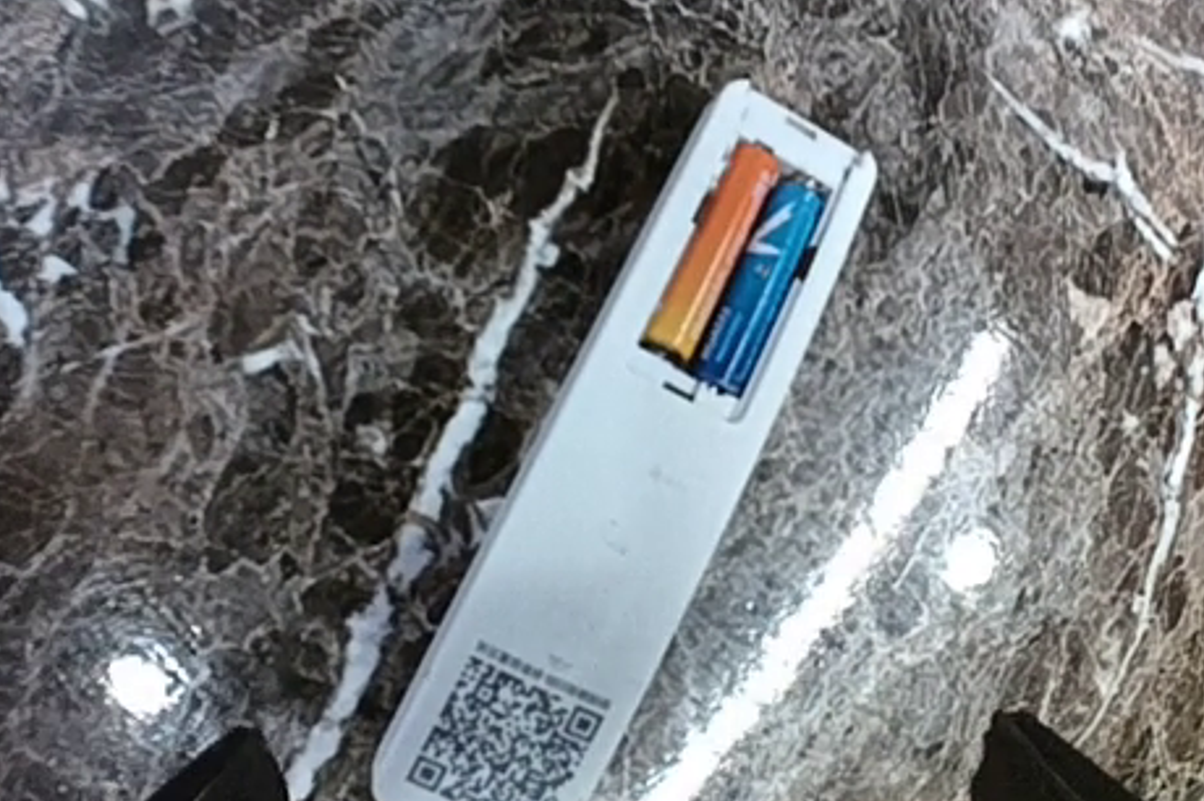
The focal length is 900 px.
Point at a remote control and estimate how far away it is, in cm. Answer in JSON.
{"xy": [613, 551], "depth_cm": 14.7}
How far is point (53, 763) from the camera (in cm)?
13.7
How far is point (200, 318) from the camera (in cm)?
16.0
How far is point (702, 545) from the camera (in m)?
0.15
